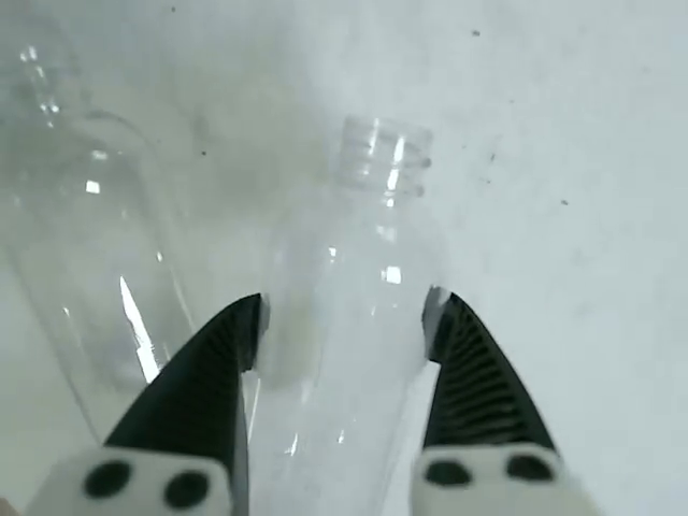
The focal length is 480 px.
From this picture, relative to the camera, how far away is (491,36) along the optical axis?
15.0 cm

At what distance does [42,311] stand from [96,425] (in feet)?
0.14

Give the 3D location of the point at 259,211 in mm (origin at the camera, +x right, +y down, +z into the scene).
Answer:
(-30, -15, 153)

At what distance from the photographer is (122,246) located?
147 mm

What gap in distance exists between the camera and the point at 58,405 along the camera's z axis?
6.22 inches

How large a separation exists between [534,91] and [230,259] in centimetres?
11.3

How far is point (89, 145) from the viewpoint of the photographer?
137 millimetres

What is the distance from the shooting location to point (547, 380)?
0.651 feet

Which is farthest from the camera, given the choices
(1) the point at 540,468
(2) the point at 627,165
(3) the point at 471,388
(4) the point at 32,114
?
(2) the point at 627,165

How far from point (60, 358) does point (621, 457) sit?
23.3 centimetres

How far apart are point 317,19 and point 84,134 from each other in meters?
0.07

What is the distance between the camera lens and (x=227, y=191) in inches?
5.86

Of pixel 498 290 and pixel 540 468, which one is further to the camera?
pixel 498 290

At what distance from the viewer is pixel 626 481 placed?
0.746 ft

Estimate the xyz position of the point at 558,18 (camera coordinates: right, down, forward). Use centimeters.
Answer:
(6.4, -7.5, 15.2)

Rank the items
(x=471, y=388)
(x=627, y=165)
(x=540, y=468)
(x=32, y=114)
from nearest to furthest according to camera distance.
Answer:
(x=540, y=468)
(x=471, y=388)
(x=32, y=114)
(x=627, y=165)

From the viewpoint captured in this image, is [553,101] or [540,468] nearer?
[540,468]

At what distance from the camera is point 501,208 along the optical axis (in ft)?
0.56

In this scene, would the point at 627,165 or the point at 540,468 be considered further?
the point at 627,165

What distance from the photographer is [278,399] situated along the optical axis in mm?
165

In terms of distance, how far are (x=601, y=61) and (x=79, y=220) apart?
17.1 cm

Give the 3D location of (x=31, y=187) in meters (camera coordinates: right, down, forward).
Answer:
(-0.091, -0.020, 0.137)

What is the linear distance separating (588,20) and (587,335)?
116 millimetres
